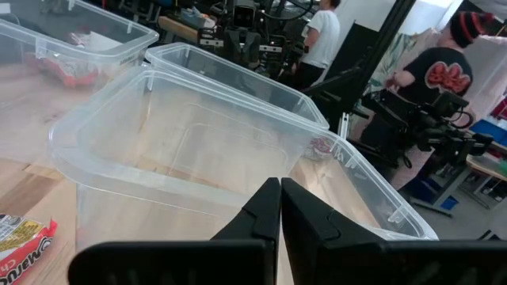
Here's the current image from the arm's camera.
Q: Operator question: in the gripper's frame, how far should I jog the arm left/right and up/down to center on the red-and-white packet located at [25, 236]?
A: left by 199 millimeters and down by 86 millimeters
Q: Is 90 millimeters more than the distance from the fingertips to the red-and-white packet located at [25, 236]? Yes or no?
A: no
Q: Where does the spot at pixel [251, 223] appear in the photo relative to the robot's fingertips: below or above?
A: below
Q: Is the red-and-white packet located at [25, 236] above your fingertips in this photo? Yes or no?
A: no
